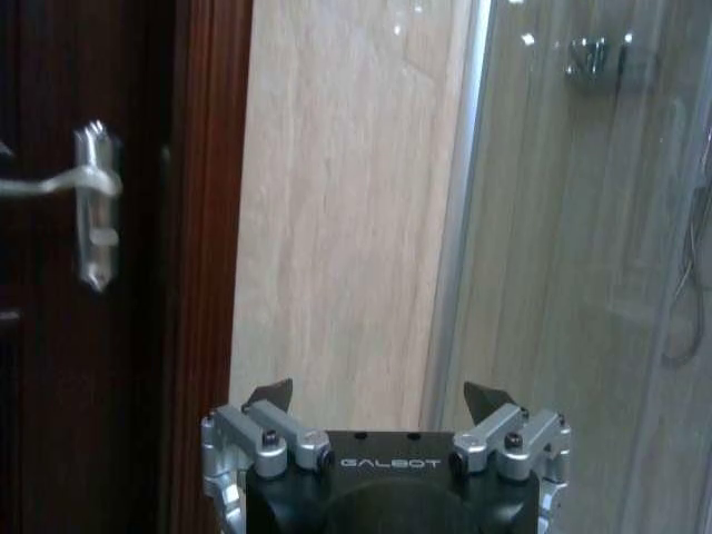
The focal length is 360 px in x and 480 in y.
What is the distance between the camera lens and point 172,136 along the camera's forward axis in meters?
0.388

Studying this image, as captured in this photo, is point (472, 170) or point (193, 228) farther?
point (472, 170)

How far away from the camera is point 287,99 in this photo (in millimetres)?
464

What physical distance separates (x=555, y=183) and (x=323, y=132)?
0.426 meters

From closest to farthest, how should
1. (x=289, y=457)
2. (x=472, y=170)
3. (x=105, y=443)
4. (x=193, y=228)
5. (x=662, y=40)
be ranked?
(x=289, y=457) < (x=193, y=228) < (x=105, y=443) < (x=662, y=40) < (x=472, y=170)

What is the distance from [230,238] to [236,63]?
14.4cm

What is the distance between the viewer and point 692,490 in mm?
535

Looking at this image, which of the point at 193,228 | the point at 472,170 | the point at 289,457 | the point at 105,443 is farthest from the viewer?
the point at 472,170

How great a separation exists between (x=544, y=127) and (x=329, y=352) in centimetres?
49.4

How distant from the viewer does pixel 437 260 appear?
2.487 ft

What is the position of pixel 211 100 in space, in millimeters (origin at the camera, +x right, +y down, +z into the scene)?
(-162, -137, 384)

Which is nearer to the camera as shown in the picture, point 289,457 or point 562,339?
point 289,457

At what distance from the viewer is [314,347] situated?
1.826 feet

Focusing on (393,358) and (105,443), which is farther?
(393,358)

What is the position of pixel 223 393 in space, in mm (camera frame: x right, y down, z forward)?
(-170, 111, 438)

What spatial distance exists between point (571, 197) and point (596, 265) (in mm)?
97

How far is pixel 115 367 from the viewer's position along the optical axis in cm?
45.5

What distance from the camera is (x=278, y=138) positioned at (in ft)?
1.520

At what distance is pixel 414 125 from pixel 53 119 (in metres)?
0.504

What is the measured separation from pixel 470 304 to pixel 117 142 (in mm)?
628

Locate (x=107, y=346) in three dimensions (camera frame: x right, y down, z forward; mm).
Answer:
(-319, 70, 446)

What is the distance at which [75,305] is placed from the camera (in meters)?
0.419

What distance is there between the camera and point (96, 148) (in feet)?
1.325
